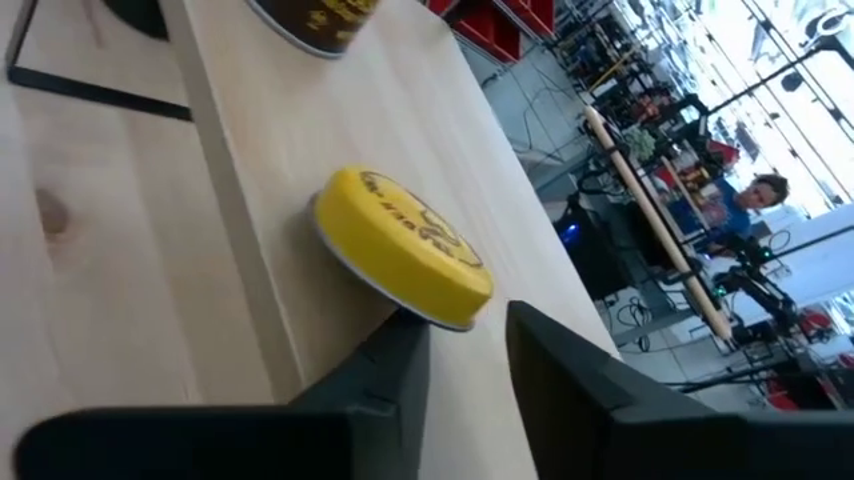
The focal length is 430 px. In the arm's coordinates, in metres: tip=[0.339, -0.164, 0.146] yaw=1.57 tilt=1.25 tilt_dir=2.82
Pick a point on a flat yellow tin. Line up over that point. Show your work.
Flat yellow tin: pixel (399, 260)
Spot straight below the gripper: (443, 331)
Gap right in the picture ≈ -0.028 m
Gap up in the picture ≈ -0.001 m
Picture right, in the arm's axes = (cos(yaw), sin(yaw)) = (cos(1.57), sin(1.57)) = (0.001, 1.000)
Picture up, in the arm's axes = (-sin(yaw), cos(yaw)) = (-1.000, 0.001)
Move = gap right × picture right + gap up × picture up = -0.028 × (0.001, 1.000) + (-0.001) × (-1.000, 0.001) = (0.001, -0.028) m
New position = tip + move = (0.339, -0.164) + (0.001, -0.028) = (0.340, -0.192) m
Length of the move = √(0.001² + (-0.028)²) = 0.028 m
Already lined up (within 0.02 m)? 0.028 ≥ 0.02, so no
